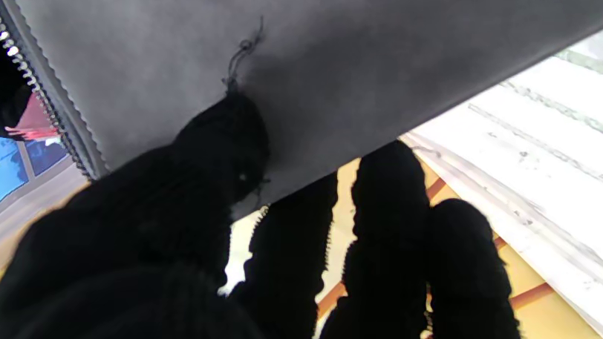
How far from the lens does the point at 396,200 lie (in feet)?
0.415

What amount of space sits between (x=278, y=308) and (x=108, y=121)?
0.081 m

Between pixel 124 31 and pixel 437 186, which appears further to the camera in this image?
pixel 437 186

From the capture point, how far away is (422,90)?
0.122 m

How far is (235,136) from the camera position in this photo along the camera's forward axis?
10.1 centimetres

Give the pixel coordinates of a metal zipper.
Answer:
(26, 73)

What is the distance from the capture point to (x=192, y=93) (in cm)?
12.5

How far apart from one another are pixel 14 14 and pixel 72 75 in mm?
27

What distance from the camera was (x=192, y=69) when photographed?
12.5cm

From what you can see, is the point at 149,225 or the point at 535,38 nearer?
the point at 149,225

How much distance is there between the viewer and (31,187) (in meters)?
0.592

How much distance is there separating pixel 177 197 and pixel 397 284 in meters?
0.071

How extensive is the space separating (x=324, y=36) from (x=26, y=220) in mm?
632

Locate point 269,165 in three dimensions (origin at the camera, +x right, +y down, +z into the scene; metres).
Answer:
(-0.010, -0.001, 0.126)

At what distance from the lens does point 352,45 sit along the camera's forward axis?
0.120 metres

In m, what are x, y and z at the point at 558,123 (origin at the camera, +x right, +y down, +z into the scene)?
(0.157, -0.029, 0.283)

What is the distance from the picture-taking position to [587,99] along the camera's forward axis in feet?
0.811

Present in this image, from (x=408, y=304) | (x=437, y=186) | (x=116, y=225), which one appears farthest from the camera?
(x=437, y=186)
